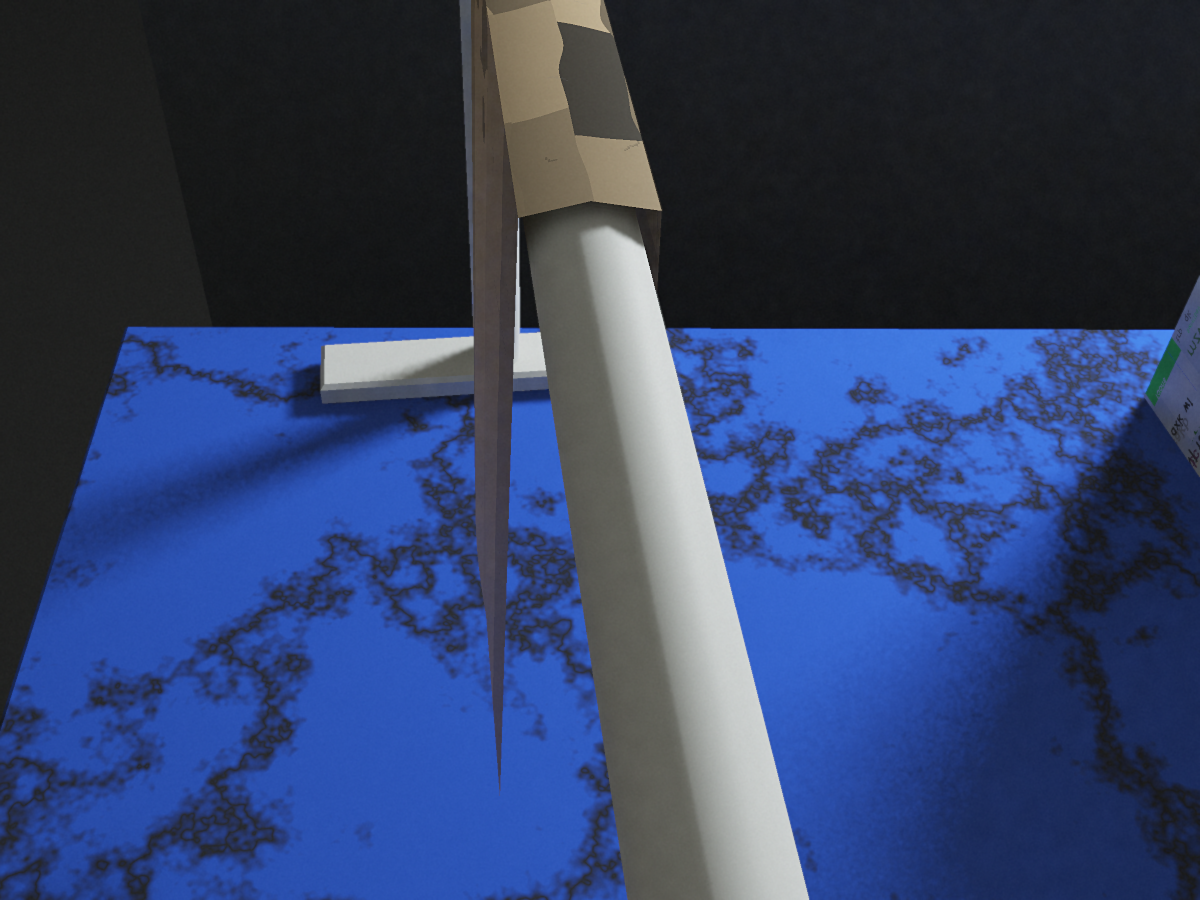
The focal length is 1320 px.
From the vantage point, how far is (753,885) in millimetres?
144

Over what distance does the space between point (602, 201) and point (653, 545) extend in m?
0.07

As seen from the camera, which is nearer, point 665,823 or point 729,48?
point 665,823

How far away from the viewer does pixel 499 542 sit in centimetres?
31.6

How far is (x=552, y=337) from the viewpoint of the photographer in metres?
0.21

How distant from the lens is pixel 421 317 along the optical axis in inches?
33.34

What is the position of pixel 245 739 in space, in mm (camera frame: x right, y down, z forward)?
(-128, 104, 476)

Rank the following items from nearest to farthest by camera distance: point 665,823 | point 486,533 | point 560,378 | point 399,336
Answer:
1. point 665,823
2. point 560,378
3. point 486,533
4. point 399,336

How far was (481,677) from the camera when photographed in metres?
0.50

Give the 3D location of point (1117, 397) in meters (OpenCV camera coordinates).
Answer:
(0.243, -0.025, 0.619)

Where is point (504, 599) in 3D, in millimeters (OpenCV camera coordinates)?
(-22, 35, 307)

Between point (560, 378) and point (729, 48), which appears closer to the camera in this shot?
point (560, 378)

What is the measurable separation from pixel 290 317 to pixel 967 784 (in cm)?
53.5

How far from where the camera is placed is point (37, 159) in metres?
1.87

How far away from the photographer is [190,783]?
463 mm

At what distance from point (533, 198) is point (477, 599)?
0.32 metres

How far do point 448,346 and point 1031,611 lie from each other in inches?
10.99

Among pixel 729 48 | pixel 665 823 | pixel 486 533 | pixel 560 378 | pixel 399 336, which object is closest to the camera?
pixel 665 823

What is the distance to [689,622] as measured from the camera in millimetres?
168

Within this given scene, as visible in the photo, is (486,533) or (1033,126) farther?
(1033,126)

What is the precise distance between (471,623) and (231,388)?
0.572 ft

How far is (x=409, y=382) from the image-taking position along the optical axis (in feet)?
1.94

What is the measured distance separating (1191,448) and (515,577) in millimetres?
307
